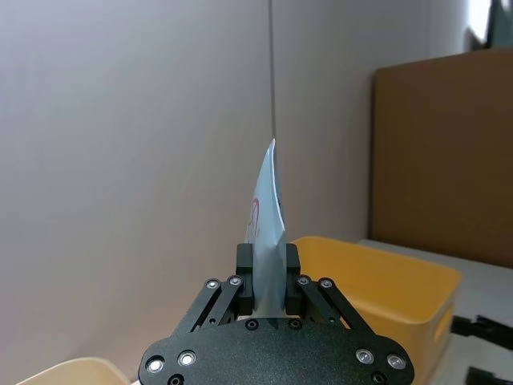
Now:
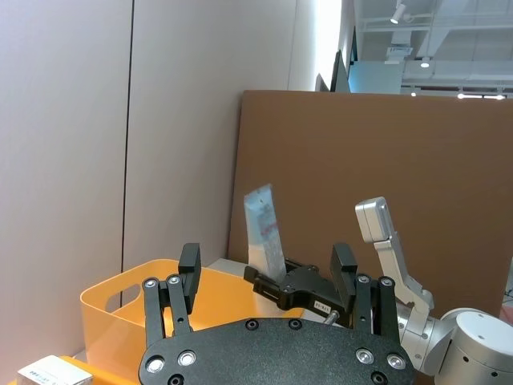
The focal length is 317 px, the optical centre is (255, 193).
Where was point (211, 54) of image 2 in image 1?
[340, 42]
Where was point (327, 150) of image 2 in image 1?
[481, 117]
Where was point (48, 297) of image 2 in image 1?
[228, 265]
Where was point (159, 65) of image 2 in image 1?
[295, 64]
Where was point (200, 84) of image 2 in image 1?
[333, 73]
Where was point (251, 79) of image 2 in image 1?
[383, 55]
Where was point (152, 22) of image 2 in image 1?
[287, 28]
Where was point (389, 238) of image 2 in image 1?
out of view
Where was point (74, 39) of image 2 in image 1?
[232, 60]
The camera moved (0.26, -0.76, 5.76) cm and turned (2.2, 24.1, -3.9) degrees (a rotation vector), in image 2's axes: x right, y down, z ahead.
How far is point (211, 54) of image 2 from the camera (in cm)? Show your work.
Same point in image 1: (340, 42)
Lens distortion: small
Corrected for the turn = (340, 42) rotated by (-2.2, -24.1, 3.9) degrees = (213, 62)
Parallax in y = 62 − 54 = 8 px, too small to triangulate
Depth ≈ 73.6 cm
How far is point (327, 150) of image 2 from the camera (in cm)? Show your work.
Same point in image 1: (481, 117)
Lens distortion: small
Corrected for the turn = (481, 117) rotated by (-2.2, -24.1, 3.9) degrees = (321, 150)
Parallax in x = 321 − 327 = -6 px, too small to triangulate
Depth ≈ 83.7 cm
